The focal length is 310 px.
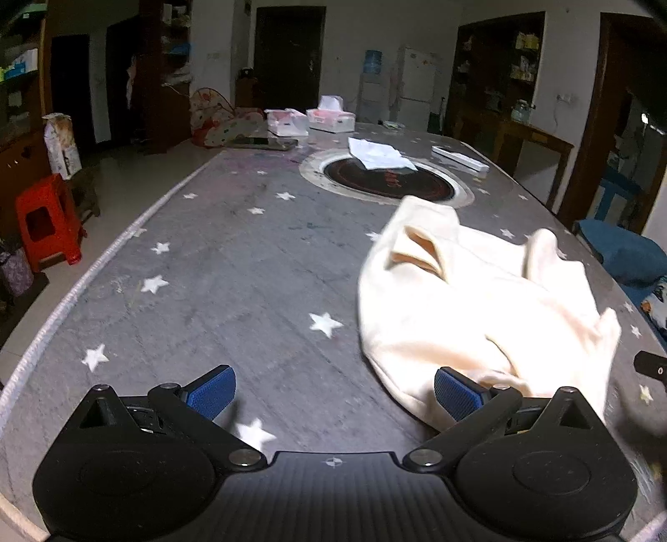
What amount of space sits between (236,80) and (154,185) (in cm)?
238.9

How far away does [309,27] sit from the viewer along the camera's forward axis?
132.79 inches

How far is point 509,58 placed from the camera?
239.6 centimetres

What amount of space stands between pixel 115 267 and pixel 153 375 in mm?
157

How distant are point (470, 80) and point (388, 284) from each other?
15.671 feet

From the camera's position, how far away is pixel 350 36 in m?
3.480

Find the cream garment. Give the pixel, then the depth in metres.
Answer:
[479,300], 0.236 metres

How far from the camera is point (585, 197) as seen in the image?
1854 mm

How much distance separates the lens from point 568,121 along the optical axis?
5.622 ft

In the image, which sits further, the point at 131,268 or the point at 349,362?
the point at 131,268

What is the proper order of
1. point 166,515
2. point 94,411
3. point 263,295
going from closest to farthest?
point 166,515, point 94,411, point 263,295

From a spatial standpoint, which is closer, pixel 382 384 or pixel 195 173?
pixel 382 384

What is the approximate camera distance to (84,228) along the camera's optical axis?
1.621 meters

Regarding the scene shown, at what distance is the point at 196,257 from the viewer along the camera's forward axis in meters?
0.282

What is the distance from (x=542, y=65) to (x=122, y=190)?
13.239 ft

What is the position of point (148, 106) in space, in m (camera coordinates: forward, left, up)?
(2.590, 2.157, 2.153)

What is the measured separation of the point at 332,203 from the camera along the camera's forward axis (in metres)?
0.398

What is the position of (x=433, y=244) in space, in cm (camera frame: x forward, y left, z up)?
(24.1, -8.0, 4.0)
